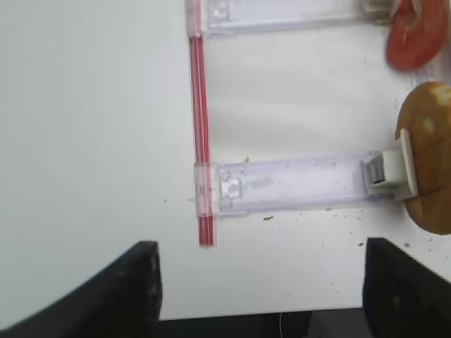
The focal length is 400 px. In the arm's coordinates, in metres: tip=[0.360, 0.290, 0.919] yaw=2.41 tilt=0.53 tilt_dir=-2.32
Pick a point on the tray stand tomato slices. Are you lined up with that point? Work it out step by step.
Tray stand tomato slices: at (417, 37)
Going straight down, the gripper lands at: (257, 250)
Offset right in the image ≈ 0.114 m
Offset up in the image ≈ 0.148 m
Image right, in the arm's axes = (cos(yaw), sin(yaw)) = (cos(2.41), sin(2.41)) = (-0.744, 0.668)
Image up, in the arm's axes = (-sin(yaw), cos(yaw)) = (-0.668, -0.744)
Move = offset right · image right + offset up · image up = 0.114 · (-0.744, 0.668) + 0.148 · (-0.668, -0.744) = (-0.184, -0.034) m
New position = tip + move = (0.360, 0.290) + (-0.184, -0.034) = (0.176, 0.256) m
Distance to move = √((-0.184)² + (-0.034)²) = 0.187 m
Lined up (within 0.02 m)? 0.187 ≥ 0.02, so no
